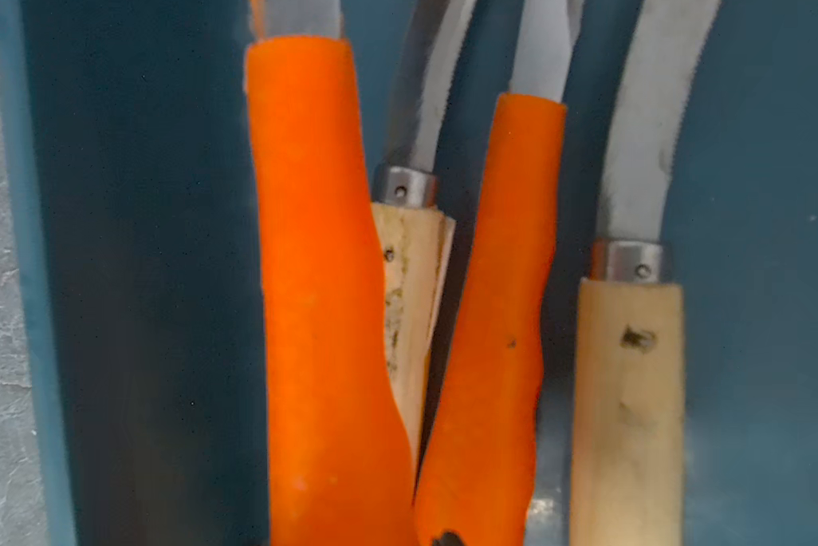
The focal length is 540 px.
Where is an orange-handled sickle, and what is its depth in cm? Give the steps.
Position in the image: (477, 468)
Edges: (449, 354), (542, 364)
Span in pixels = sqrt((542 - 449)^2 + (364 - 354)^2) = 94 px
Actual span ≈ 2.2 cm
Depth = focal length * actual span / span in pixels = 540 * 2.2 / 94 = 12.6 cm
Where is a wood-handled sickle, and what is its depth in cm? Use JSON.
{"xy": [627, 431], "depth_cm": 11.1}
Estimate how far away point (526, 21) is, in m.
0.12
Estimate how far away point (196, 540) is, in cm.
12.8
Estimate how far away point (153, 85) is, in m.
0.12
